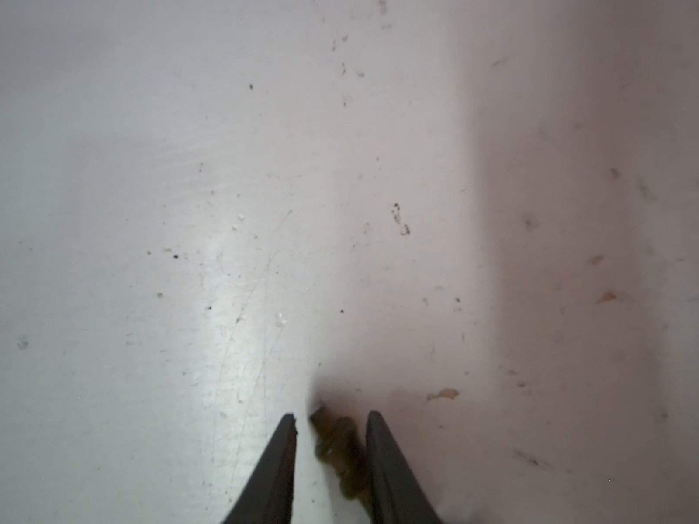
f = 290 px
Relative to the camera, the spot at pixel x=290, y=398 sits at a depth of 10.5 cm.
Looking through the camera, the spot at pixel x=327, y=149 is about 10.6 cm away.
As far as I can tell, the spot at pixel x=544, y=260 is 10.3 cm from the camera.
The picture puts the spot at pixel x=160, y=218 at a depth of 10.7 cm.
From where the picture was taken, the spot at pixel x=143, y=339 is about 10.7 cm away.
The spot at pixel x=156, y=385 sits 10.7 cm from the camera.
Seen from the camera, the spot at pixel x=151, y=477 lies at a depth of 10.7 cm.
The actual distance between the spot at pixel x=327, y=149 and the spot at pixel x=160, y=218 is close to 6.8 cm.
